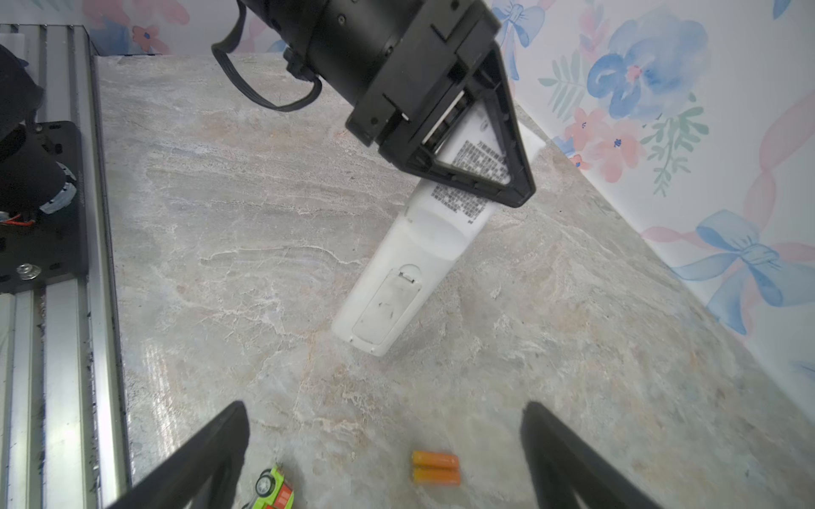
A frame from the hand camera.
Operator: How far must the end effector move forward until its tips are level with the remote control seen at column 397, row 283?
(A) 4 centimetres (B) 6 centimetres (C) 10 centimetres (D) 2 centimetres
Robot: C
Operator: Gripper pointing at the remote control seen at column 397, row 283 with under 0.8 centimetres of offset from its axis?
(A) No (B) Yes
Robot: A
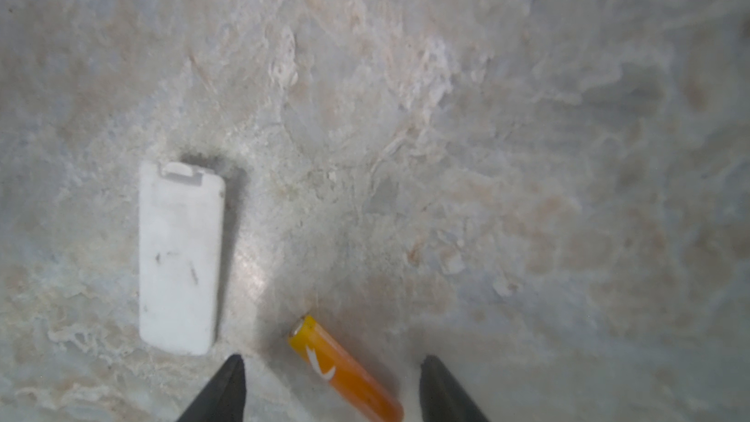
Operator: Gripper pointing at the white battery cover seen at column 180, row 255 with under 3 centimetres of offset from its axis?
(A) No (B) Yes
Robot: A
